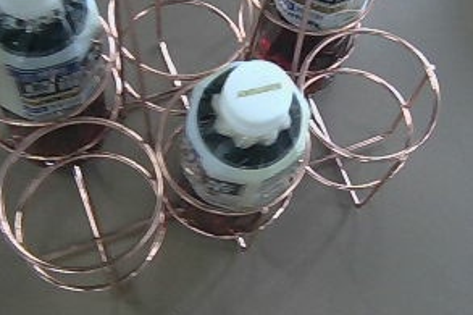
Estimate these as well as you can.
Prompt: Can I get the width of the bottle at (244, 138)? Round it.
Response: 7 cm.

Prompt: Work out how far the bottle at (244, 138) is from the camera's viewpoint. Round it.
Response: 40 cm.

